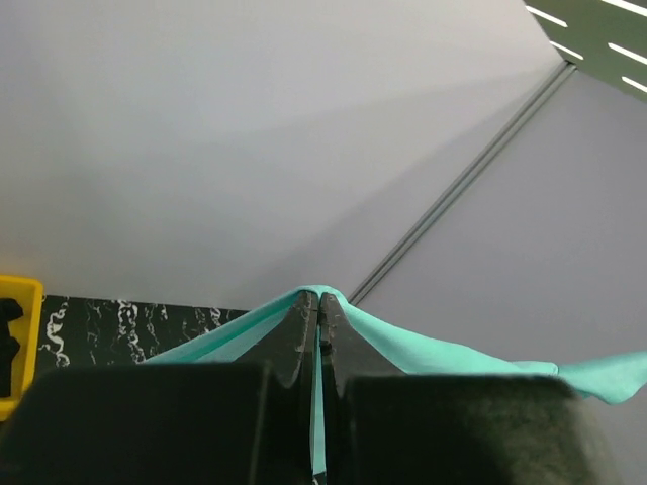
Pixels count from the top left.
What's the camera depth reading for pixel x=585, y=282 in millimetres?
Answer: It's about 815 mm away.
Quick one: pixel x=376, y=189 or pixel x=169, y=26, which is farther out from the camera?
Answer: Pixel x=376, y=189 is farther.
depth check: pixel x=131, y=20 vs pixel x=512, y=182, which is farther
Answer: Pixel x=512, y=182, I'd say.
Depth difference? pixel x=517, y=133 vs. pixel x=495, y=31. Use millimetres.
Answer: Something like 202 mm.
Work out how far pixel x=169, y=26 is from pixel x=131, y=20. Use millimetres.
Answer: Approximately 46 mm.
